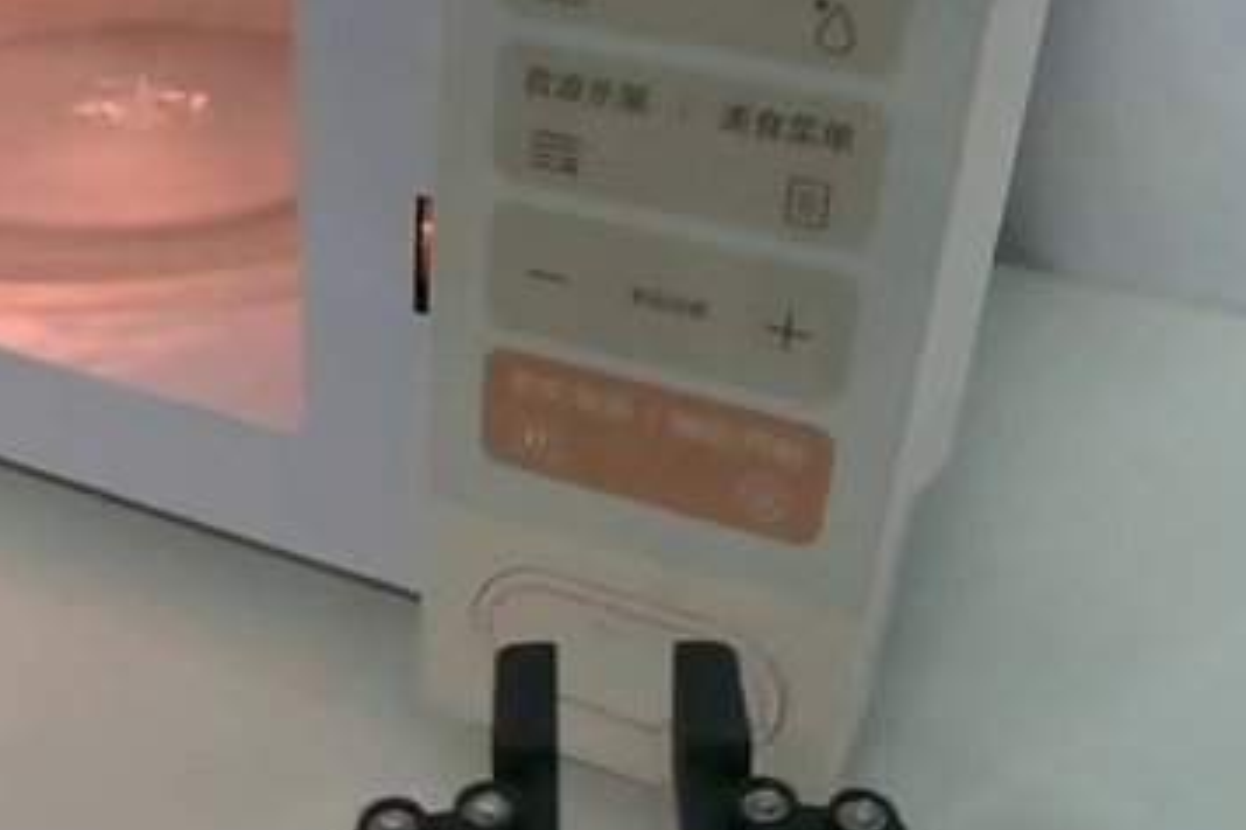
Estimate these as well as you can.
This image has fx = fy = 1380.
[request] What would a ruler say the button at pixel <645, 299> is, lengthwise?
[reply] That's around 5.8 cm.
